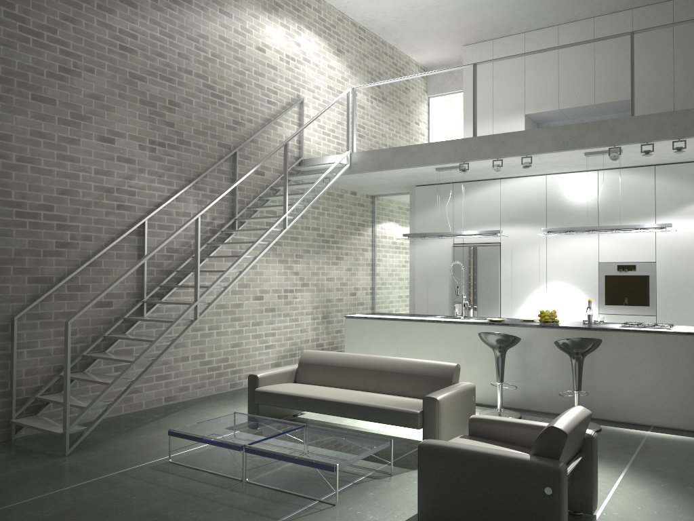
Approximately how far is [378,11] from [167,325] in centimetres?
645

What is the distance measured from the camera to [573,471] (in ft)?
12.5

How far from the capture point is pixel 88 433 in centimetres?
518

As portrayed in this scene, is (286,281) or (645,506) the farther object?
(286,281)

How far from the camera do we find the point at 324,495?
4160 millimetres

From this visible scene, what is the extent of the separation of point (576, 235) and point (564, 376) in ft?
8.35

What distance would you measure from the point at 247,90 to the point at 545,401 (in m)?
5.51

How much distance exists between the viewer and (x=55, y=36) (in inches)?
234

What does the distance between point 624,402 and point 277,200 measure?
519 cm

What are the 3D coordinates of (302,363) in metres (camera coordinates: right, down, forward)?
(-0.48, 1.11, 6.45)

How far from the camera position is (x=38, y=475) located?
455cm

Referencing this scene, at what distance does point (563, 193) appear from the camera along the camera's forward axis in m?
8.49

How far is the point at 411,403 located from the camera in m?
5.20

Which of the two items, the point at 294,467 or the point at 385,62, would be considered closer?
the point at 294,467

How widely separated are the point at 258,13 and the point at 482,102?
4865 millimetres

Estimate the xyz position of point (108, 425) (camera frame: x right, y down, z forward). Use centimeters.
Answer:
(-242, 166, 609)

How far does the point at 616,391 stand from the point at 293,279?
4671mm

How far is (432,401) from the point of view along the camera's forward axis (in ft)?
16.1

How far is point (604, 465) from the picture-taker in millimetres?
4866

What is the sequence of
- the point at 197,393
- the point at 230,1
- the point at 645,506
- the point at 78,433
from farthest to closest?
the point at 230,1, the point at 197,393, the point at 78,433, the point at 645,506

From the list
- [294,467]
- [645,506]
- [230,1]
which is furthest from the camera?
[230,1]

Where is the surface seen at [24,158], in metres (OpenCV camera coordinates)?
(-3.05, -0.96, 5.67)

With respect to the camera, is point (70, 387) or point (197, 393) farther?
point (197, 393)
